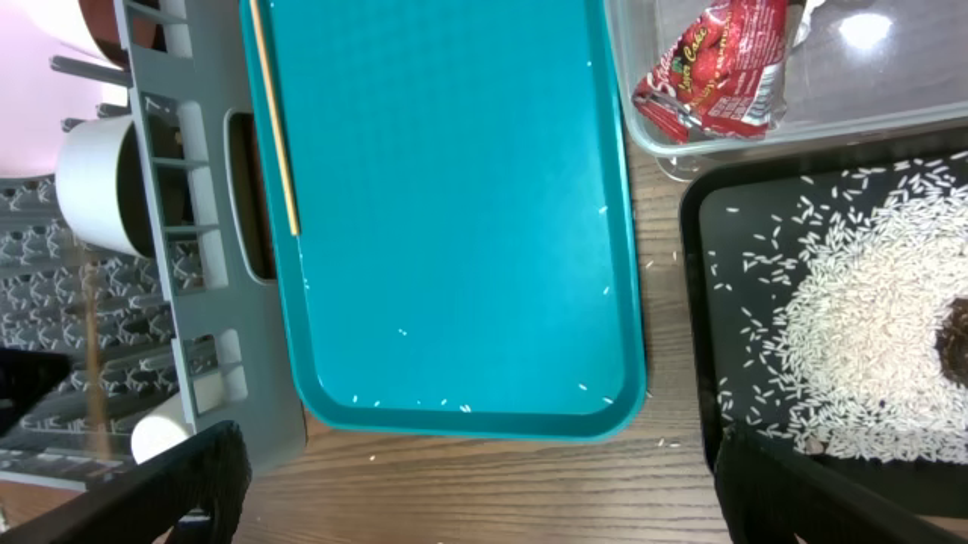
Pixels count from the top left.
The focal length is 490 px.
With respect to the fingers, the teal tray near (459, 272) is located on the left.
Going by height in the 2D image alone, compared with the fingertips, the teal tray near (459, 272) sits higher.
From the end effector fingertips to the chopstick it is 37.9 centimetres.
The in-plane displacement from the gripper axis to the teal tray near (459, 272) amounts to 1.8 centimetres left and 8.6 centimetres down.
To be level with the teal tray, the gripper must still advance 26.7 centimetres.
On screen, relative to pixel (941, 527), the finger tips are higher.
